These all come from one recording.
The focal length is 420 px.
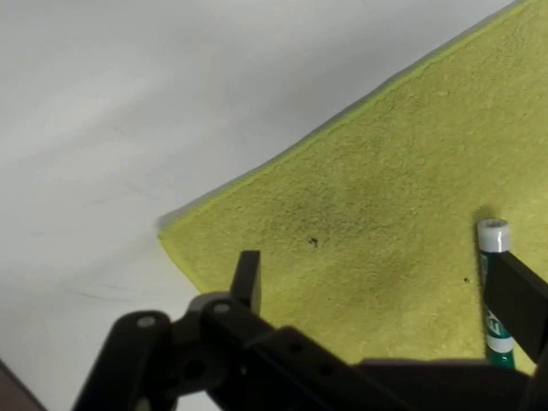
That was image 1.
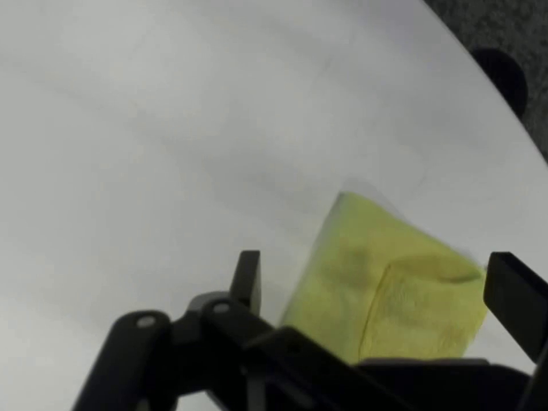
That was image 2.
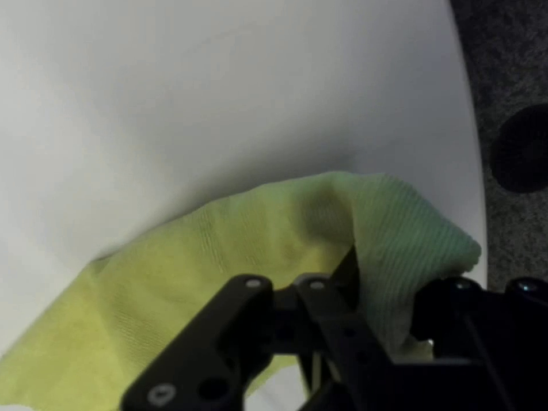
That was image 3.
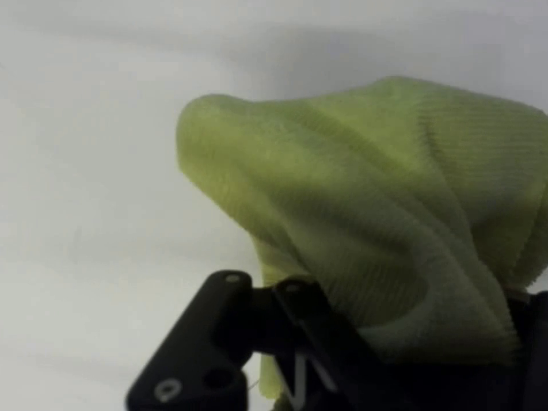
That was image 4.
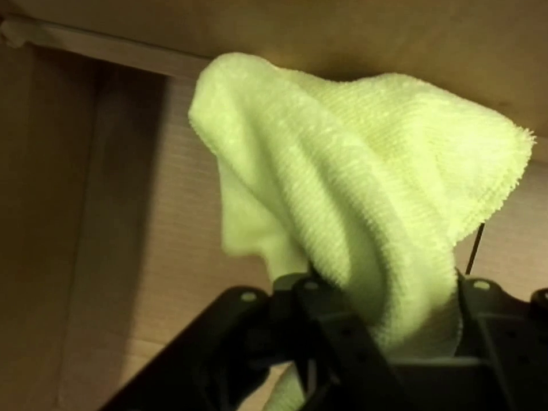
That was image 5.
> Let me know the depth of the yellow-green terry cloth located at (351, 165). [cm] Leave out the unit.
12.5
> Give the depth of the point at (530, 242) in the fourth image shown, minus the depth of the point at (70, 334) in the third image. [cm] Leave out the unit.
-11.7
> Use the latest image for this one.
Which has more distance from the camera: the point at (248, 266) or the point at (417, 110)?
point at (248, 266)
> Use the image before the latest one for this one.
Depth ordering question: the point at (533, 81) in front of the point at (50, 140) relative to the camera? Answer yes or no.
Yes
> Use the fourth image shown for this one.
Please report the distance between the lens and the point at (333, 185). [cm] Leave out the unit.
12.5
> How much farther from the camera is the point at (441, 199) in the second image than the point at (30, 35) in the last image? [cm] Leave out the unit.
9.3
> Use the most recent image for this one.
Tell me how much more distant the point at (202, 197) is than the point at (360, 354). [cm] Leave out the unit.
18.6
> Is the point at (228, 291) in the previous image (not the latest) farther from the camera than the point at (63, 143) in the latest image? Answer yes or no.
No
